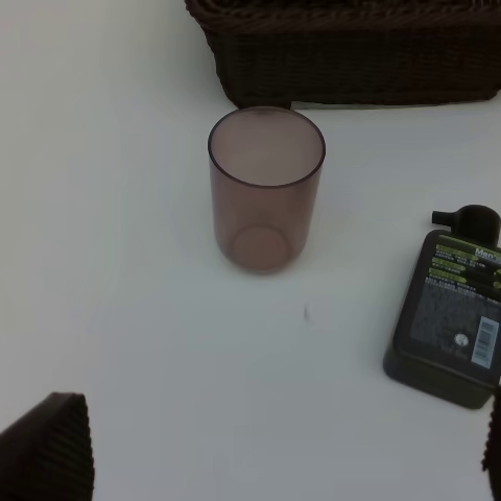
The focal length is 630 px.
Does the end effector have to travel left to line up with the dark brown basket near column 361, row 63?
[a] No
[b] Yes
a
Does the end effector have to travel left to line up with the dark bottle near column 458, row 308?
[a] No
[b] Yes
a
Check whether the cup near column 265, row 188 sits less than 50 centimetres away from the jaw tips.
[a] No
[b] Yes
b
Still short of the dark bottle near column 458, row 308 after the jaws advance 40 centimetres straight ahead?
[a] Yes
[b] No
b
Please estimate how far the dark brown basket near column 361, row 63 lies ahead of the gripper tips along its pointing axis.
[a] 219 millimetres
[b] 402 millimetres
b
